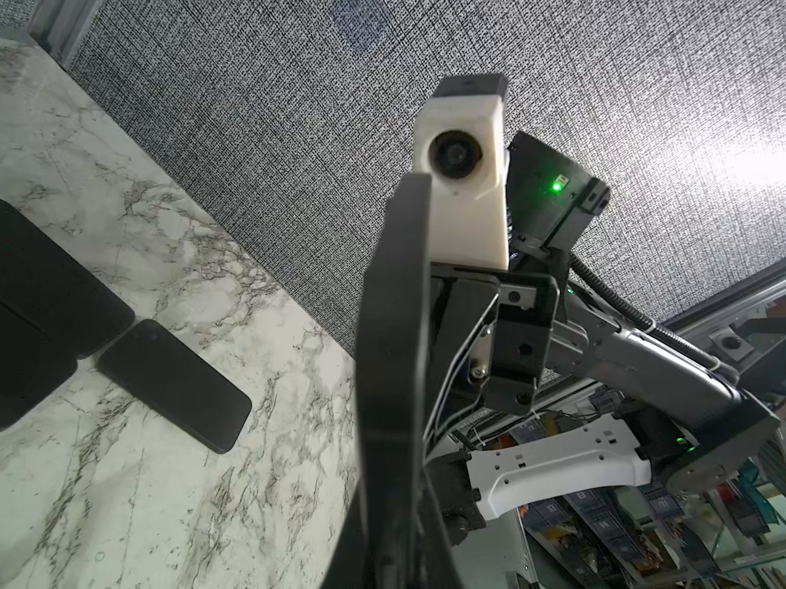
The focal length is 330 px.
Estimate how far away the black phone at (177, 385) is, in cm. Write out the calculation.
True size ≈ 6.7 cm
Edge pixels: (158, 412), (199, 356)
Apparent size = √((199 - 158)² + (412 - 356)²) = 69 px
Depth = focal length × true size / apparent size = 330 × 6.7 / 69 = 32.0 cm
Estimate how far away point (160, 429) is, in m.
0.309
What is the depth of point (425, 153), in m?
0.138
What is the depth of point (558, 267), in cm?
23.2
